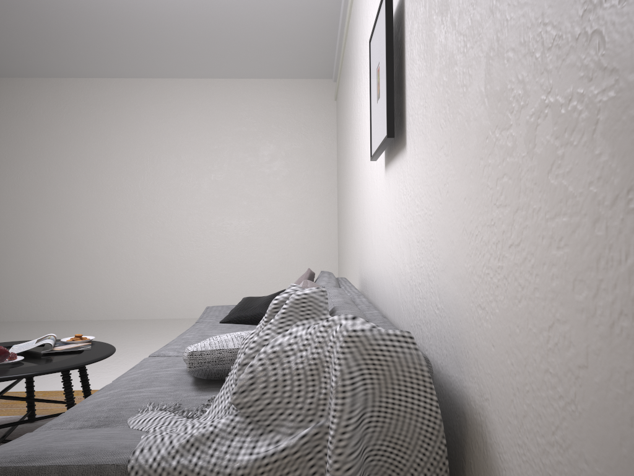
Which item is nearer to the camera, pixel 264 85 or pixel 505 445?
pixel 505 445

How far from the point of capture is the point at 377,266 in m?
2.93

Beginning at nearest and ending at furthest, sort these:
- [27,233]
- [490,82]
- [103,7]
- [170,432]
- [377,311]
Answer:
[490,82] → [170,432] → [377,311] → [103,7] → [27,233]

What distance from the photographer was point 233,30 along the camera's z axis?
573 cm

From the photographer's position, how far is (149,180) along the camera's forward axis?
7.33 m

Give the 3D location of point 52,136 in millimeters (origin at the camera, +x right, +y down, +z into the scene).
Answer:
(-3799, -1350, 7269)

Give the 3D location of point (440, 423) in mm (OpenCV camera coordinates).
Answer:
(224, 408, 1211)

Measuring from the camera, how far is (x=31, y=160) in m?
7.26

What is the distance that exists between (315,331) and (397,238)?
40.1 inches

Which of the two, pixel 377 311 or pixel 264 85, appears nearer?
pixel 377 311

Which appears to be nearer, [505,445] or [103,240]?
[505,445]

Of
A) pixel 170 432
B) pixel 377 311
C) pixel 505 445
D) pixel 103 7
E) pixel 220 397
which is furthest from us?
pixel 103 7

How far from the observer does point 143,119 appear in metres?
7.33

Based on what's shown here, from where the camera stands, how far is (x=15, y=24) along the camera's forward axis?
218 inches

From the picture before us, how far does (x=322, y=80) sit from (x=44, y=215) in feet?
13.5

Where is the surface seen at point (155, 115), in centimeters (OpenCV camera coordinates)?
(-246, -164, 734)

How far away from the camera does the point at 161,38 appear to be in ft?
19.5

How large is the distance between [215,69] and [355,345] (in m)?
6.50

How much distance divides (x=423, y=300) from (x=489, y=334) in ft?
2.10

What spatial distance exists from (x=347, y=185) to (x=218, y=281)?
111 inches

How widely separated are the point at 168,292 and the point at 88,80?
118 inches

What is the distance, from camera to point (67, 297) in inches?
286

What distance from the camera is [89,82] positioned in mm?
7305
